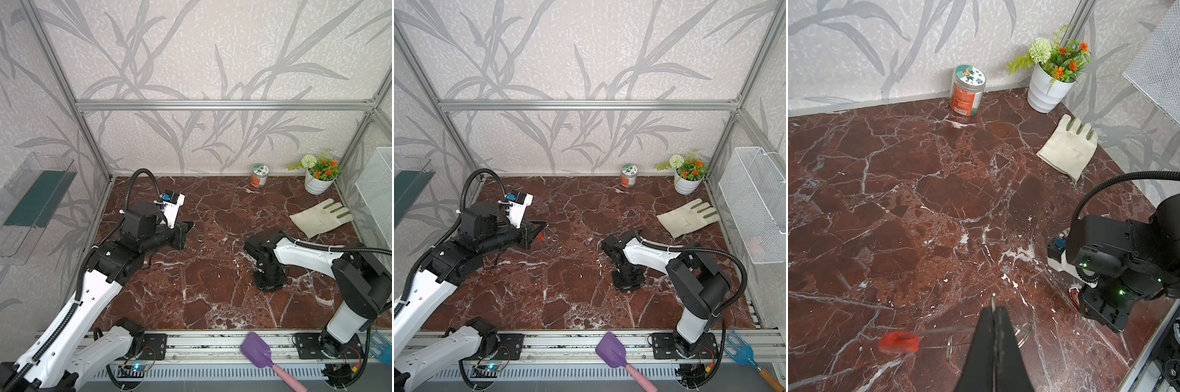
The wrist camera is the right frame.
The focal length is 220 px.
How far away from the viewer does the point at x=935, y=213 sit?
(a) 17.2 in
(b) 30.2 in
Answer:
a
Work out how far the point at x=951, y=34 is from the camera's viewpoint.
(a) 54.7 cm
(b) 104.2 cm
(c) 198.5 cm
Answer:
a
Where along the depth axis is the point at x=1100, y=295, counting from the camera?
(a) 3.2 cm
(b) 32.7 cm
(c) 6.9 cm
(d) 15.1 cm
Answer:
b
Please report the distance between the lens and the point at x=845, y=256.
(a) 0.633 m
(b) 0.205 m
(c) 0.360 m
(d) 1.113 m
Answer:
c
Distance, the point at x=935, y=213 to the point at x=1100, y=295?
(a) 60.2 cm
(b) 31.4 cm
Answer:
b
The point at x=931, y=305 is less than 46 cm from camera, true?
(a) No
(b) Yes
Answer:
b
